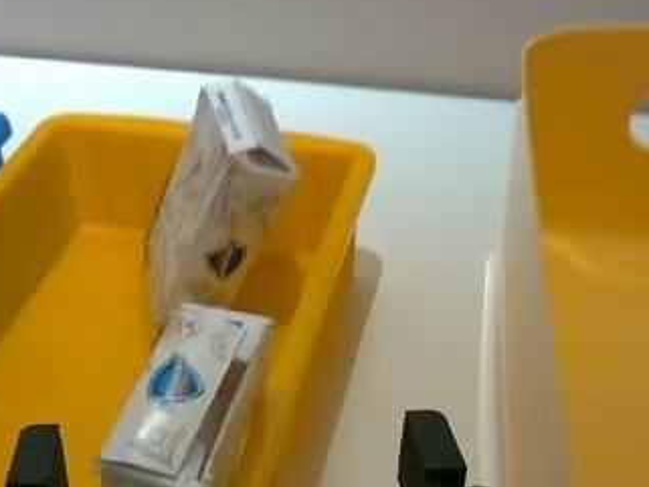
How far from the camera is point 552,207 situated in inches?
17.21

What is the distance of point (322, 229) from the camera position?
416 millimetres

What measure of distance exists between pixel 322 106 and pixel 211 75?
0.293 feet

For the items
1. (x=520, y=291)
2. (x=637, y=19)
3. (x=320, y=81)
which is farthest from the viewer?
(x=320, y=81)

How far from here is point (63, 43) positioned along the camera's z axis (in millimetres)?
611

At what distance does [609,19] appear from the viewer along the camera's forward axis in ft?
1.74

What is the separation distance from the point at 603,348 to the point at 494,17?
24.3 centimetres

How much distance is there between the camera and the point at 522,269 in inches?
11.71

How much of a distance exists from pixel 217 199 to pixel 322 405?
4.18 inches

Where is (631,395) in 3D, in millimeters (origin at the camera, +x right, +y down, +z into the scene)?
(136, 69, 374)

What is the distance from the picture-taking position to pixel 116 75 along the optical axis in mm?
593

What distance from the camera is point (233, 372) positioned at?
0.23 meters

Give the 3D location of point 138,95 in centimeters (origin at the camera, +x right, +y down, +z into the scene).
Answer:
(-13.5, -10.6, 57.3)

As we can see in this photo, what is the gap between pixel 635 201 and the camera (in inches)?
17.01

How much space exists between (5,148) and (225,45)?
176 mm

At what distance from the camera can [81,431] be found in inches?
13.49

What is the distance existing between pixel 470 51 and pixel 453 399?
0.901 ft

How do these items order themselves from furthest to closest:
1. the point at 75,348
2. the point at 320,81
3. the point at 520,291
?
the point at 320,81 > the point at 75,348 > the point at 520,291

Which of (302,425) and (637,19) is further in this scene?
(637,19)

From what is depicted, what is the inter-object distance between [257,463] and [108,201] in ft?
0.77

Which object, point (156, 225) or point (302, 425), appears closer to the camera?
point (302, 425)

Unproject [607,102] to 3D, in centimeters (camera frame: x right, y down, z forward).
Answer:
(13.0, -6.5, 40.3)

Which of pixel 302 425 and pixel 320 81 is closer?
pixel 302 425
